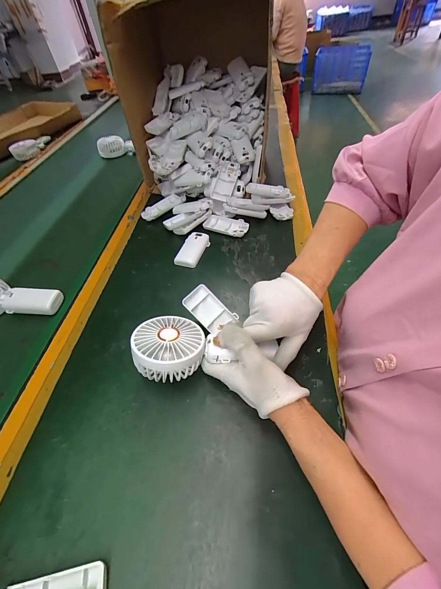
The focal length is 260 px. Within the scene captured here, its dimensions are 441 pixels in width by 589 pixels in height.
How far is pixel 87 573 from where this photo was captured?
23.2 cm

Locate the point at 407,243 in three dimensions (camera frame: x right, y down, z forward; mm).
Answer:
(177, -48, 248)

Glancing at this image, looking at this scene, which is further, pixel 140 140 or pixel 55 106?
pixel 55 106

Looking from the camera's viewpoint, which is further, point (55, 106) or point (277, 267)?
point (55, 106)

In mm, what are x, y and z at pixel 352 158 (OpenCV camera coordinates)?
(177, -183, 352)

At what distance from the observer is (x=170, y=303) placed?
445mm

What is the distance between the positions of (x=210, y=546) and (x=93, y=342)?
0.289 meters

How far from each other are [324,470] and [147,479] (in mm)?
185

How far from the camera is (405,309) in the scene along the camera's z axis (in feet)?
0.750

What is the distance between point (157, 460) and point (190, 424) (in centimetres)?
5.0

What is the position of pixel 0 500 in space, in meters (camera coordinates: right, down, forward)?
(-0.233, 0.218, 0.276)

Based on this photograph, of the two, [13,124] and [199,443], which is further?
[13,124]

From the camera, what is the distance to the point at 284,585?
231 millimetres

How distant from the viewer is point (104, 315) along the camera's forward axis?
16.96 inches

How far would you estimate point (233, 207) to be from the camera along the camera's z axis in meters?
0.553

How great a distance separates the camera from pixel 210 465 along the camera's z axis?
290mm

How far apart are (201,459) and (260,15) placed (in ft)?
3.034

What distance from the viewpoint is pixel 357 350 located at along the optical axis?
278 mm

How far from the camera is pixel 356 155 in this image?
348 mm

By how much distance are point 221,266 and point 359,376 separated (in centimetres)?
30.2

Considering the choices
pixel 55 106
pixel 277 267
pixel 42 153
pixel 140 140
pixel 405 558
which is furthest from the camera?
pixel 55 106

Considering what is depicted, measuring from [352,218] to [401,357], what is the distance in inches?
7.88

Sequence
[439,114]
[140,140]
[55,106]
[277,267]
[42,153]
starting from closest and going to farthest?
[439,114] < [277,267] < [140,140] < [42,153] < [55,106]
